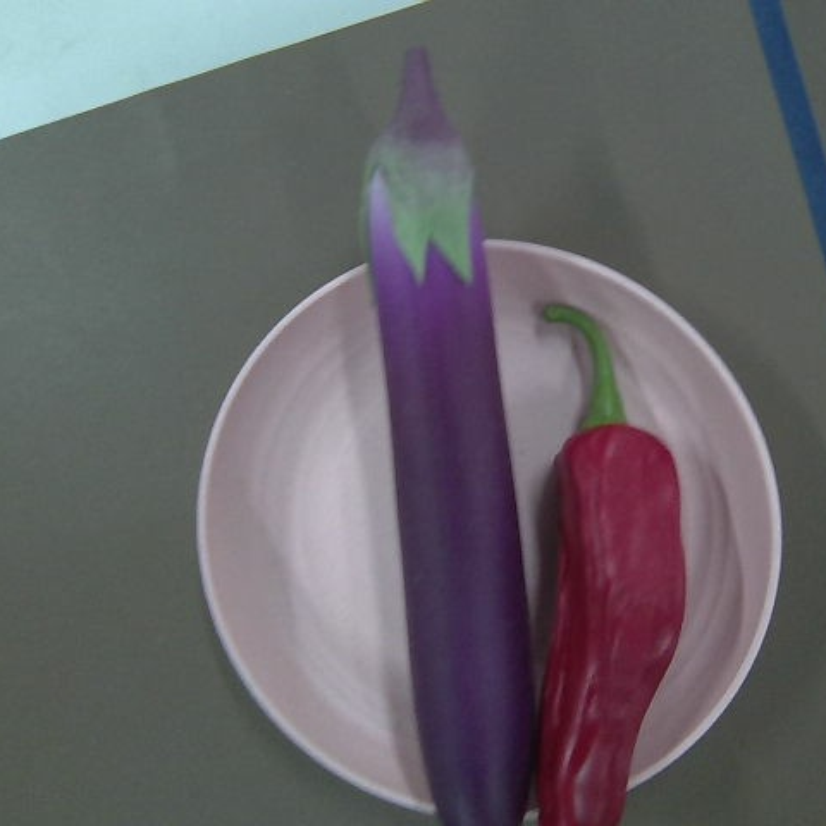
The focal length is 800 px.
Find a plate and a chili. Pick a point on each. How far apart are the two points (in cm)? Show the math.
Plate: at (310, 517), depth ≈ 29.7 cm
Chili: at (616, 635), depth ≈ 26.7 cm
Gap in the image plane ≈ 11.6 cm
Depth gap = 29.7 − 26.7 = 3.0 cm
Distance = √(gap in the image plane² + depth gap²) = √(11.6² + 3.0²) = 12.0 cm
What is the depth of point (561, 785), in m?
0.26
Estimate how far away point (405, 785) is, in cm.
27.4
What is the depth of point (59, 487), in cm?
31.5
